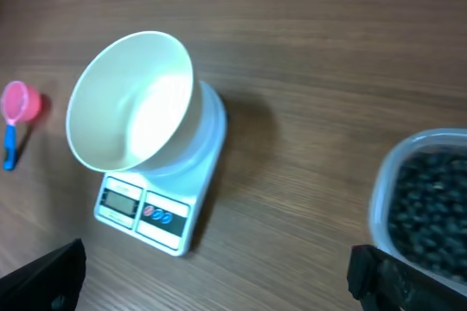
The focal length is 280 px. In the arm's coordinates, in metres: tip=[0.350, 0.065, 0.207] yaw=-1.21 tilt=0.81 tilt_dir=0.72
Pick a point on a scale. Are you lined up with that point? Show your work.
Scale: at (150, 199)
Going straight down, the gripper lands at: (296, 250)
Offset right in the picture ≈ -0.171 m
Offset up in the picture ≈ 0.059 m
Picture right, in the arm's axes = (cos(yaw), sin(yaw)) = (cos(-1.21), sin(-1.21)) = (0.353, -0.936)
Picture up, in the arm's axes = (-sin(yaw), cos(yaw)) = (0.936, 0.353)
Move = offset right × picture right + offset up × picture up = -0.171 × (0.353, -0.936) + 0.059 × (0.936, 0.353) = (-0.005, 0.181) m
New position = tip + move = (0.350, 0.065) + (-0.005, 0.181) = (0.345, 0.246) m
Distance to move = √((-0.005)² + 0.181²) = 0.181 m
Lined up (within 0.02 m)? 0.181 ≥ 0.02, so no
